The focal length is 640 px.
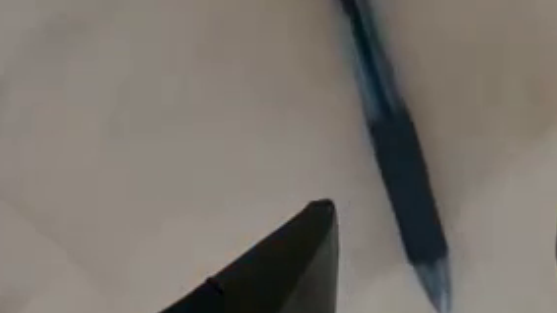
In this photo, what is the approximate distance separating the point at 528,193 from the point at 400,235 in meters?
0.035

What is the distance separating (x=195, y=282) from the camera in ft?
0.592

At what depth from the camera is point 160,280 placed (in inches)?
7.16

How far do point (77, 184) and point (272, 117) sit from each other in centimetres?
5.5

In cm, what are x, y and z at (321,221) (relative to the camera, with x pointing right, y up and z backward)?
(0.7, -1.0, -9.7)

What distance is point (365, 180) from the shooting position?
0.163m

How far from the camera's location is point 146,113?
0.169 meters

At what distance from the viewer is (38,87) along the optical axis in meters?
0.172

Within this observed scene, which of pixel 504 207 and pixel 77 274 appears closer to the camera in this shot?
pixel 504 207

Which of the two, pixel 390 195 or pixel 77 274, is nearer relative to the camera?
pixel 390 195

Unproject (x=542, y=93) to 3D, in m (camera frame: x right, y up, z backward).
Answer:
(0.065, 0.015, -0.149)

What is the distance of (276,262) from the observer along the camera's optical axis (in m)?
0.081

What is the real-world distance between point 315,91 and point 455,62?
0.035 metres

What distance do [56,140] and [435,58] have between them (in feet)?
0.326

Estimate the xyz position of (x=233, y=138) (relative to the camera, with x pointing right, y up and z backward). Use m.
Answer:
(-0.011, 0.005, -0.167)

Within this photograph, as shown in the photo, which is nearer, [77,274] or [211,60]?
[211,60]

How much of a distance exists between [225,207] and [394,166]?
0.152 feet

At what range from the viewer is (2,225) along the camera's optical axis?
0.607ft

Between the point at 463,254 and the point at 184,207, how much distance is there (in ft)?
0.244

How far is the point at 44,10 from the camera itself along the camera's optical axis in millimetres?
165

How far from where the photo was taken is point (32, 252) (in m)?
0.186
